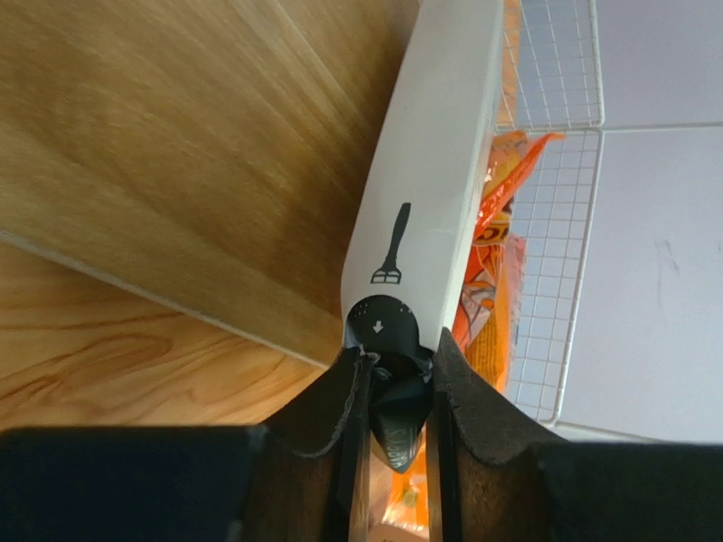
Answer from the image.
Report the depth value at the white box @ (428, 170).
5.5 inches
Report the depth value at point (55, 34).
4.0 inches
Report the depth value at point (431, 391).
4.5 inches
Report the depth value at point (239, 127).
5.7 inches
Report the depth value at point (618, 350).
17.5 inches
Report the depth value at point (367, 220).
5.2 inches
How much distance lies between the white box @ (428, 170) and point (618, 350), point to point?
15.6 inches
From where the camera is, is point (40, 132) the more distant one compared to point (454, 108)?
no
